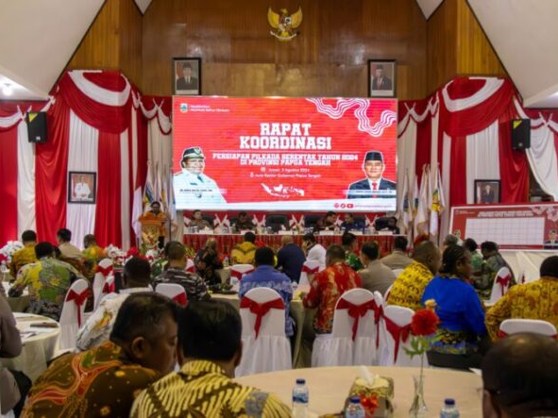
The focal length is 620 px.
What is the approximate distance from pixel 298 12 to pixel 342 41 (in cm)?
109

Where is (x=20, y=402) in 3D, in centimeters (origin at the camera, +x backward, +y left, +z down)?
(-335, 137, 103)

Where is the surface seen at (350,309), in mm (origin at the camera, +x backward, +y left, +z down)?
(-4552, -525, 732)

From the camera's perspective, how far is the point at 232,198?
40.1ft

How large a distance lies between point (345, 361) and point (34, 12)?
7.64 meters

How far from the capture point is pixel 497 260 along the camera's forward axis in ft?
21.5

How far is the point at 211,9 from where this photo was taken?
1303cm

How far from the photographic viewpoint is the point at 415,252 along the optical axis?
4164 millimetres

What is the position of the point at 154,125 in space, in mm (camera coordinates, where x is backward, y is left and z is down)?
(-12676, 2518, -1699)

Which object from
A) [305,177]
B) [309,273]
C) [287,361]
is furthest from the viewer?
[305,177]

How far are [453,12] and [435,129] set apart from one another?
2.18 meters

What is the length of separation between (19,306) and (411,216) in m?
8.49

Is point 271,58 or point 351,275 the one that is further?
point 271,58

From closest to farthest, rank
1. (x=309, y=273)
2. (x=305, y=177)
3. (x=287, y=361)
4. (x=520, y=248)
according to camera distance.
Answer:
(x=287, y=361), (x=309, y=273), (x=520, y=248), (x=305, y=177)

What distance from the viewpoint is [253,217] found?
1240 centimetres

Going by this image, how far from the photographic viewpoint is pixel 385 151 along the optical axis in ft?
40.1

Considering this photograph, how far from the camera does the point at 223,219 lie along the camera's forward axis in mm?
12488

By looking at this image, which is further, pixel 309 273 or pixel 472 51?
pixel 472 51

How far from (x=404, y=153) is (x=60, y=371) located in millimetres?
11470

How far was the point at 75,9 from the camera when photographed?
1052 cm

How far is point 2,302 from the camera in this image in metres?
2.97

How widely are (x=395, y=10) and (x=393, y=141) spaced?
3.00 m

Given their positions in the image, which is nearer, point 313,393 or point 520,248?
point 313,393
